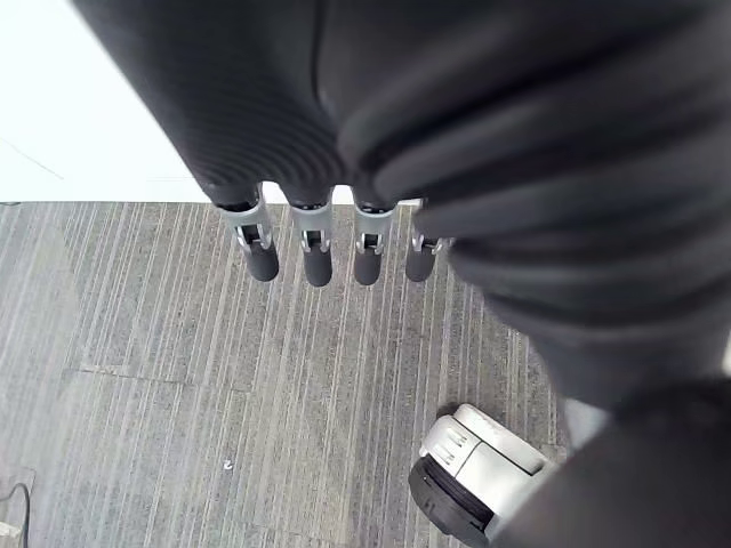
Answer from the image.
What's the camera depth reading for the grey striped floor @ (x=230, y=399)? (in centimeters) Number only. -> 58.6
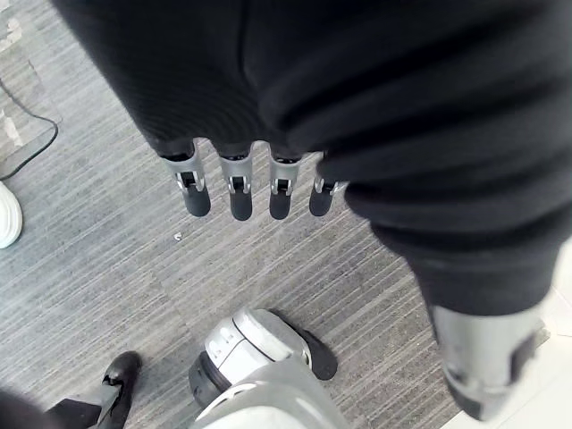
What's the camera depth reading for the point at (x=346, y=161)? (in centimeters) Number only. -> 7.1
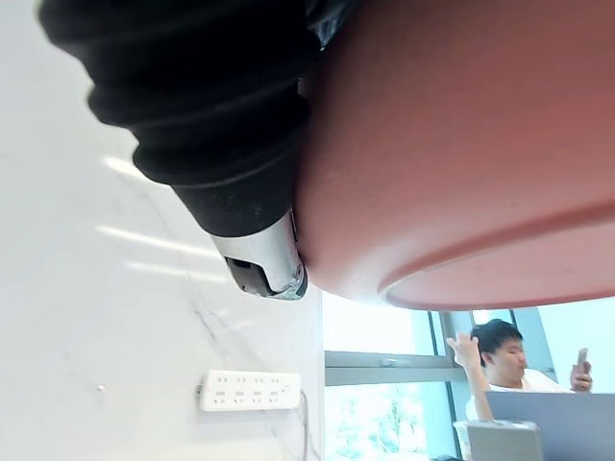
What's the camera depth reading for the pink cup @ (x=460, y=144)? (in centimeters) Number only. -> 6.3
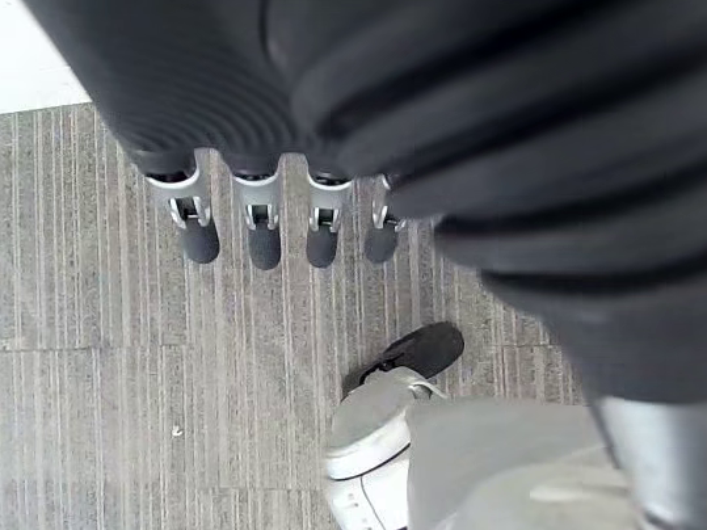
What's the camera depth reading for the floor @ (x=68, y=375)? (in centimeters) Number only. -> 54.8
